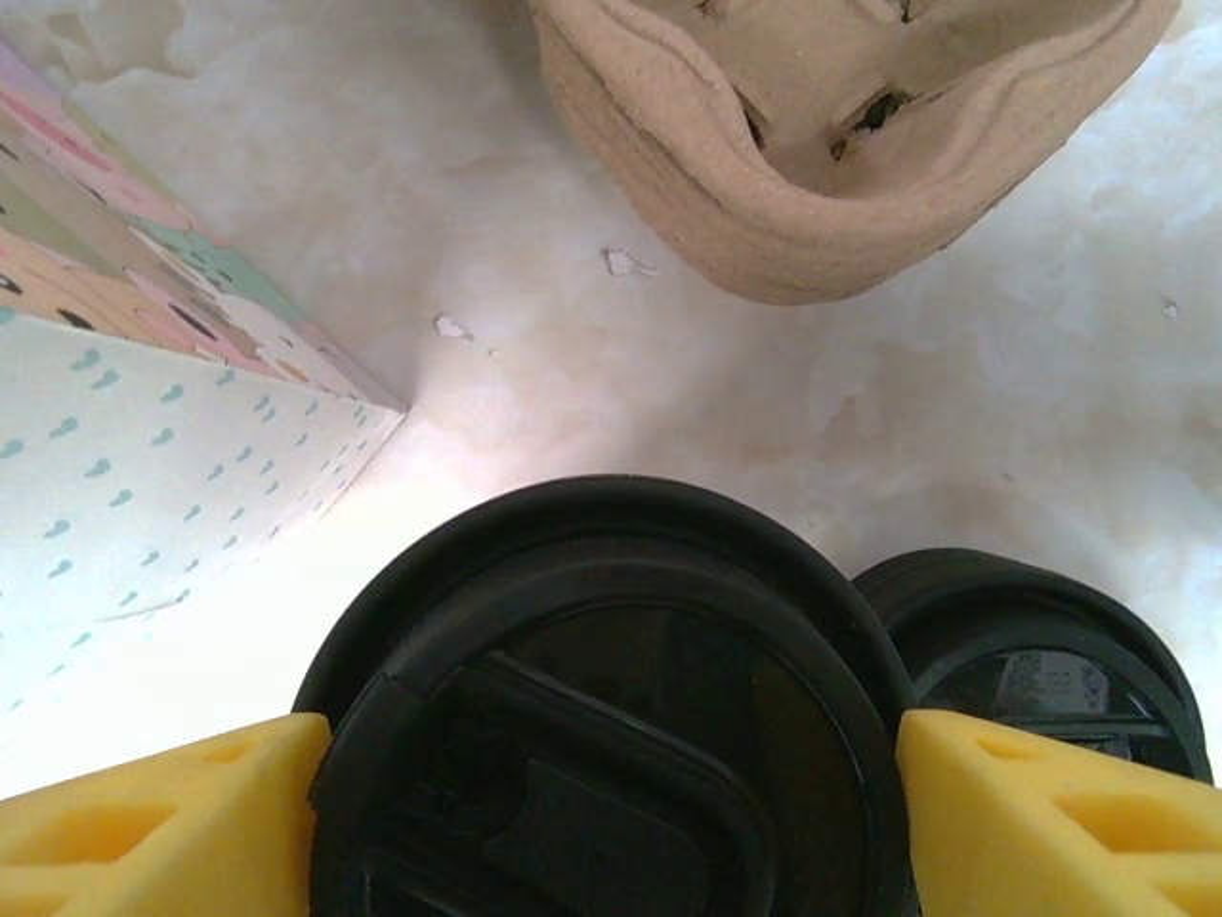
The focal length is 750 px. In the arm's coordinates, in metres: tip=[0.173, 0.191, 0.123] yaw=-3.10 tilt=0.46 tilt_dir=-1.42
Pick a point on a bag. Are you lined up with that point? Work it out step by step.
Bag: pixel (172, 459)
Spot straight below the gripper: (616, 750)
Offset right in the image ≈ -0.073 m
Offset up in the image ≈ 0.037 m
Image right, in the arm's axes = (cos(yaw), sin(yaw)) = (cos(-3.10), sin(-3.10)) = (-0.999, -0.042)
Image up, in the arm's axes = (-sin(yaw), cos(yaw)) = (0.042, -0.999)
Move = offset right * image right + offset up * image up = -0.073 * (-0.999, -0.042) + 0.037 * (0.042, -0.999) = (0.074, -0.034) m
New position = tip + move = (0.173, 0.191) + (0.074, -0.034) = (0.247, 0.157) m
Distance to move = sqrt(0.074^2 + (-0.034)^2) = 0.081 m
Lined up (within 0.02 m)? 0.081 >= 0.02, so no
